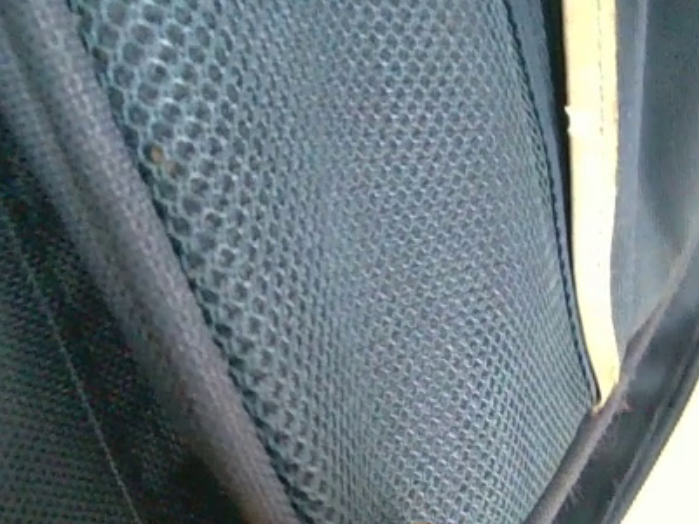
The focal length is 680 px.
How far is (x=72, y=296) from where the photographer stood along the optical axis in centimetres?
7.9

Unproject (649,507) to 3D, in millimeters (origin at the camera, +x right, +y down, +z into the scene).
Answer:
(118, 97, 260)

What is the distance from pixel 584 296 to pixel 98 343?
84 mm

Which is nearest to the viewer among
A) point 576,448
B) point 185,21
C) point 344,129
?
point 185,21

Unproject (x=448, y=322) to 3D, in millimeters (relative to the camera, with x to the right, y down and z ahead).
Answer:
(14, 9, 96)

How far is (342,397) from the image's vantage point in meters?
0.077

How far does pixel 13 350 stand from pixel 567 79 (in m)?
0.094

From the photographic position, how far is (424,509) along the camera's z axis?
0.294 ft

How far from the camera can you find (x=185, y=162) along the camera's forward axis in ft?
0.202

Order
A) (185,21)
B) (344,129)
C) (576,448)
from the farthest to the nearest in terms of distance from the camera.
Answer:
(576,448) > (344,129) > (185,21)

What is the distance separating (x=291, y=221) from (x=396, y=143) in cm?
2.4

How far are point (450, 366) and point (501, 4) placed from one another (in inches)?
2.04

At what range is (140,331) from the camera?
0.209 feet

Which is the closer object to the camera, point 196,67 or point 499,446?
point 196,67

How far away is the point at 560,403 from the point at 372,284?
0.160ft

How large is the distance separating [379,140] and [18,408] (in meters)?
0.055

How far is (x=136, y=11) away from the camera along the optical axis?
5.8 cm

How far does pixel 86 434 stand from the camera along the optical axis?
0.082 metres

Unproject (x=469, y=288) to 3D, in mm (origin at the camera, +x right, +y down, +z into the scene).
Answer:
(17, 4, 99)

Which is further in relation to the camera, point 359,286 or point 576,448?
point 576,448

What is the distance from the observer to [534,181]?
107 mm

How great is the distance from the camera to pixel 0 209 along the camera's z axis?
0.077 meters
